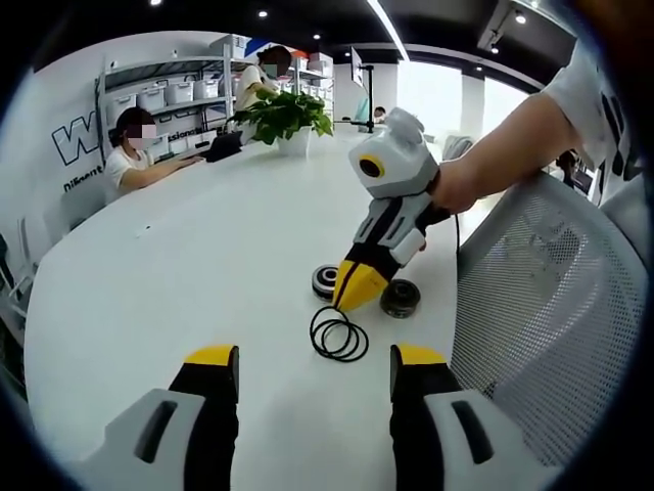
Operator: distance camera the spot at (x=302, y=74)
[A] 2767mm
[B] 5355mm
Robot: [A] 2767mm
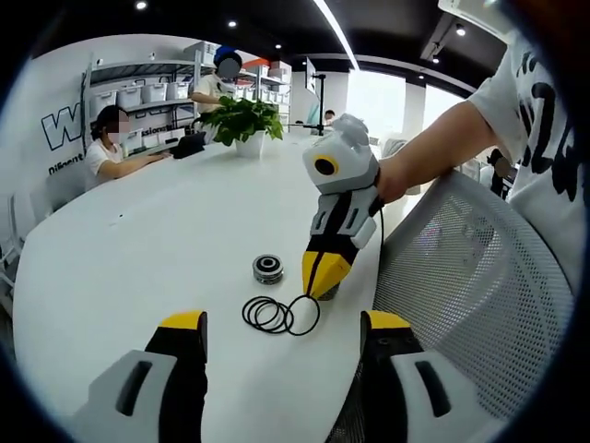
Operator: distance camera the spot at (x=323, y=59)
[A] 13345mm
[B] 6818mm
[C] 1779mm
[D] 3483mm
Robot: [D] 3483mm
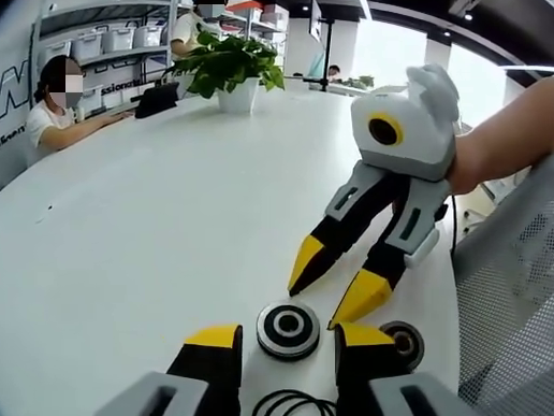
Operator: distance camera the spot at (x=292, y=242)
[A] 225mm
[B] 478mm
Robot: [A] 225mm
